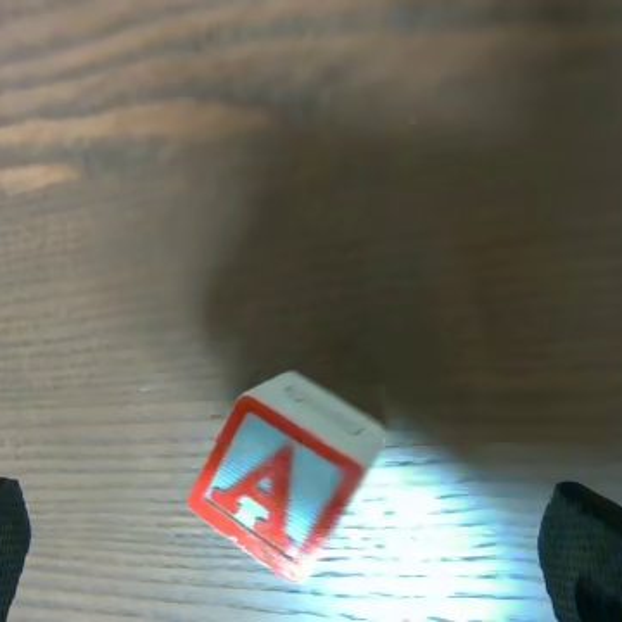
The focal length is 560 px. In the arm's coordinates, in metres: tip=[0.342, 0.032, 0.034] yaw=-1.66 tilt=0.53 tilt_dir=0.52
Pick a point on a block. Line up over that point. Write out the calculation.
Block: at (284, 493)
Where the gripper would land: (298, 483)
Error right in the image ≈ -0.004 m
Error up in the image ≈ -0.002 m
Image right, in the arm's axes = (cos(yaw), sin(yaw)) = (cos(-1.66), sin(-1.66)) = (-0.089, -0.996)
Image up, in the arm's axes = (-sin(yaw), cos(yaw)) = (0.996, -0.089)
Move = error right × image right + error up × image up = -0.004 × (-0.089, -0.996) + (-0.002) × (0.996, -0.089) = (-0.002, 0.004) m
Target = tip + move = (0.342, 0.032) + (-0.002, 0.004) = (0.340, 0.036) m
Length of the move = √((-0.002)² + 0.004²) = 0.004 m
Lined up already (within 0.02 m)? 0.004 < 0.02, so yes
